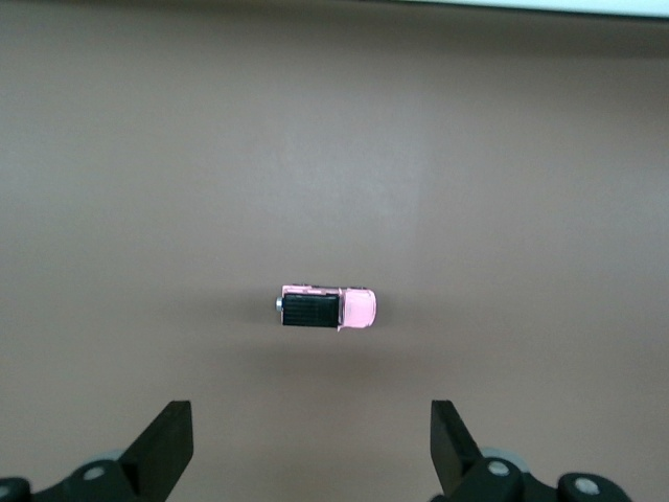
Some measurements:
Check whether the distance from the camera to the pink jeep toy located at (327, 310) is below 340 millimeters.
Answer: no
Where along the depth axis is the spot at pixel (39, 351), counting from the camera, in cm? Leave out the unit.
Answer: 56.1
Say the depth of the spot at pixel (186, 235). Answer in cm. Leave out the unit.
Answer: 55.4
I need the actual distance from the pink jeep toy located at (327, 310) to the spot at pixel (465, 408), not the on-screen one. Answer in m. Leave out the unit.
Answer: 0.253
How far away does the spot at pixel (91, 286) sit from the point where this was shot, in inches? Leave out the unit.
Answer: 21.9
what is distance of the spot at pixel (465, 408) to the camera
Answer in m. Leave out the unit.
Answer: 0.575
